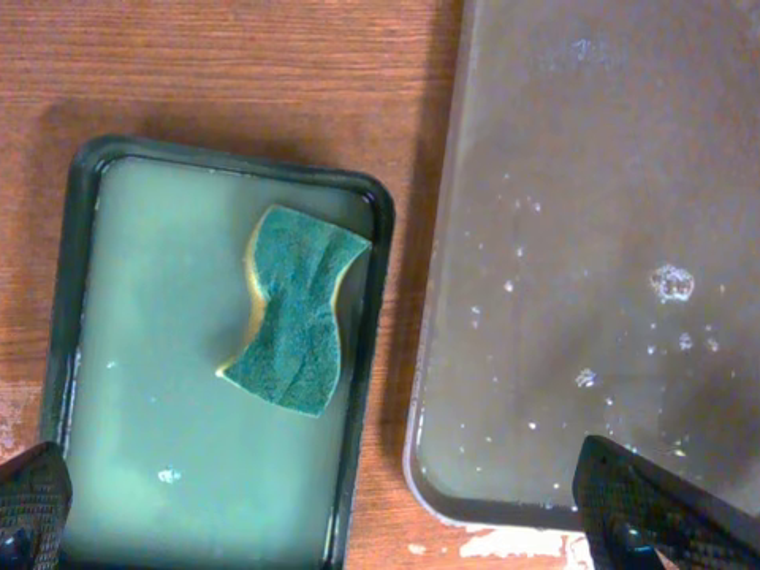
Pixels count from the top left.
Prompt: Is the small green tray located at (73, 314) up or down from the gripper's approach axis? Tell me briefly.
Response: Shift down.

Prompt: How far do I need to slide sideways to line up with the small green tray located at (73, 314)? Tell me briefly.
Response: From here, 16 centimeters to the left.

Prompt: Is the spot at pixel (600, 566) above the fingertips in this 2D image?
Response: No.

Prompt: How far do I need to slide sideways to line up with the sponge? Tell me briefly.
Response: From here, 2 centimeters to the left.

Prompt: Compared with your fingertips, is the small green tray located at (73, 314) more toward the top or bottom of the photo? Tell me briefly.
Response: The small green tray located at (73, 314) is nearer the top of the photo than the fingertips.

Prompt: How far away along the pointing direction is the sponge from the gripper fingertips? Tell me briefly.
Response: 21 centimeters along the approach axis.

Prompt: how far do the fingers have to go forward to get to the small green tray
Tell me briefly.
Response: Approximately 20 centimeters.

